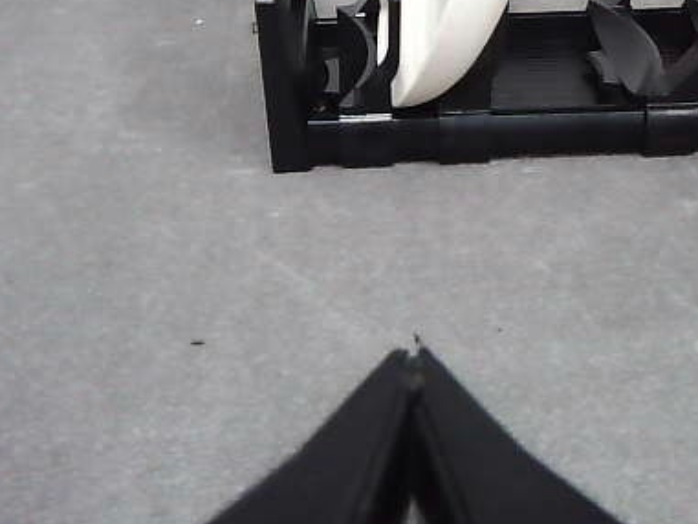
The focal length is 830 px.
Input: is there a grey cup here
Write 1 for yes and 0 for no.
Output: 0
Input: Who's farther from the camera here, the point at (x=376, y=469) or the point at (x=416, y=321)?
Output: The point at (x=416, y=321)
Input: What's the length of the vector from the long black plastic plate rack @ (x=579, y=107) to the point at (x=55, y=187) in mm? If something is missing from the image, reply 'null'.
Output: 221 mm
